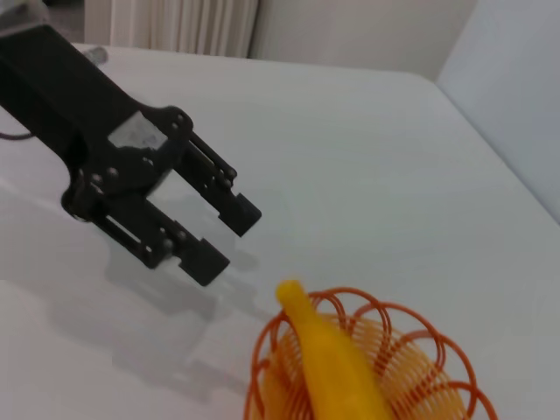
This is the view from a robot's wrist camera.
**Question:** I want to know how far the surface at (402, 246) is from the basket at (411, 351). I need it in centimeters. Digits only.
**Answer:** 11.7

**Question:** Who is nearer to the camera, the surface at (214, 399) or the surface at (409, 276)?
**Answer:** surface at (214, 399)

**Question:** From this vantage point, how far off is the basket at (411, 351) in centimeters? Digits only.
**Answer:** 29.3

